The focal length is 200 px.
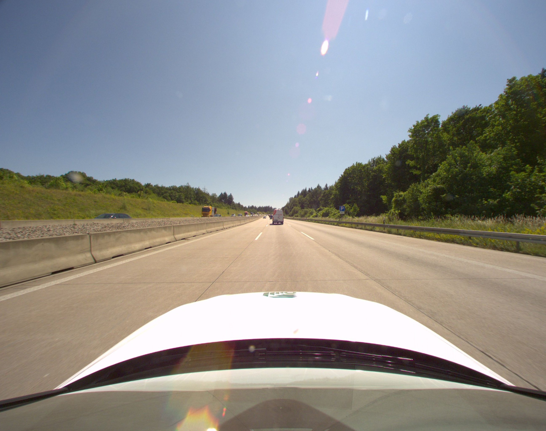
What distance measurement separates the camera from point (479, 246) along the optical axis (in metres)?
9.27

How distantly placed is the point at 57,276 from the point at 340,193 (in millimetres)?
74927

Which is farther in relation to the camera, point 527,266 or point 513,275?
point 527,266

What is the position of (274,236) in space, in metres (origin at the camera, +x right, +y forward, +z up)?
(-0.18, 15.83, -1.66)

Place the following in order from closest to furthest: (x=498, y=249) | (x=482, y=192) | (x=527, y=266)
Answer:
(x=527, y=266) < (x=498, y=249) < (x=482, y=192)

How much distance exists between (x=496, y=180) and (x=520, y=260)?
19136 mm

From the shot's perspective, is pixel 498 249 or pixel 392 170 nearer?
pixel 498 249

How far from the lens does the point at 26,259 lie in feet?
17.1

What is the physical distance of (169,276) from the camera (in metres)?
5.20

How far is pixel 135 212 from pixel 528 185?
194ft

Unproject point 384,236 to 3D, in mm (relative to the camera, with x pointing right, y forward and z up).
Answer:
(7531, 14256, -1550)

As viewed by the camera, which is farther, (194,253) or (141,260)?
(194,253)

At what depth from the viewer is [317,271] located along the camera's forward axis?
5520 millimetres

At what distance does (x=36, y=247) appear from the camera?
17.8 feet

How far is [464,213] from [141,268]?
80.1ft

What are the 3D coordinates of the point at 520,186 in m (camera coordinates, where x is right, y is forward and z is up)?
(19.61, 16.42, 2.21)

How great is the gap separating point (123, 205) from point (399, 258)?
5308 cm

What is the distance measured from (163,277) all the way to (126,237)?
16.6 feet

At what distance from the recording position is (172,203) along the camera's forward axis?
7648 centimetres

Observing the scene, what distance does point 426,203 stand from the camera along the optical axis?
23089 millimetres

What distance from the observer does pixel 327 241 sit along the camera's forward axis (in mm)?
12168

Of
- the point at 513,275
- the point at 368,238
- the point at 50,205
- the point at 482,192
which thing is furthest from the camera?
the point at 50,205

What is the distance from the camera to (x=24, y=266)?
5.14m
